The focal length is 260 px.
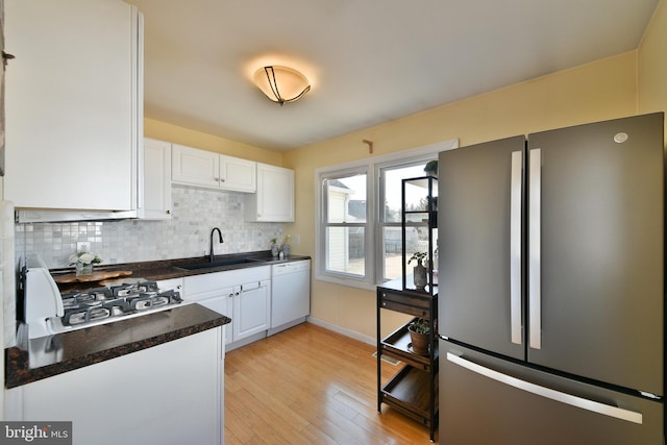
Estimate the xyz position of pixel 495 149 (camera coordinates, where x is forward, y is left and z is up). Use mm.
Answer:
(1334, -825, 371)

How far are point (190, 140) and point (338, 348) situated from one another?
2859mm

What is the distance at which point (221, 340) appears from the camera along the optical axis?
1.23 m

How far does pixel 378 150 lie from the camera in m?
2.89

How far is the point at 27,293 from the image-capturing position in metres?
1.01

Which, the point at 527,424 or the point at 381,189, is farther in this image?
the point at 381,189

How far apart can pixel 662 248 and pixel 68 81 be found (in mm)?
2282

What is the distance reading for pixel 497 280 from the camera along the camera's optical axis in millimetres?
1312

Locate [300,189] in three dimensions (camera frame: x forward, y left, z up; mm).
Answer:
(3721, 466, 473)

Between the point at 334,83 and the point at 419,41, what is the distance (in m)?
0.69

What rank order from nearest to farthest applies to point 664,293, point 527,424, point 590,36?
point 664,293 → point 527,424 → point 590,36

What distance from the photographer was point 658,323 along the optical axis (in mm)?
989

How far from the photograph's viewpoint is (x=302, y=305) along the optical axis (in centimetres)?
348

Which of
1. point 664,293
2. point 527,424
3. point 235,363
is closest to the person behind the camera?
point 664,293

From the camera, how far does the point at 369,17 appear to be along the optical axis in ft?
4.47

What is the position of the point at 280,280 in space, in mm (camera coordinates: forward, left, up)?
(3225, 647, -718)

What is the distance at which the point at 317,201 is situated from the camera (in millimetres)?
3465

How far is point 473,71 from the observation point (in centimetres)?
184

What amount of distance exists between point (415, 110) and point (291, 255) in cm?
242

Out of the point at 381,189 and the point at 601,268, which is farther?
the point at 381,189

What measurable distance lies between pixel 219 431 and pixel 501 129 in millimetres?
2676

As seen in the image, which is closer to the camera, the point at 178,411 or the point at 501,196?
the point at 178,411

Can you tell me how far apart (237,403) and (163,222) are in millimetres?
1930
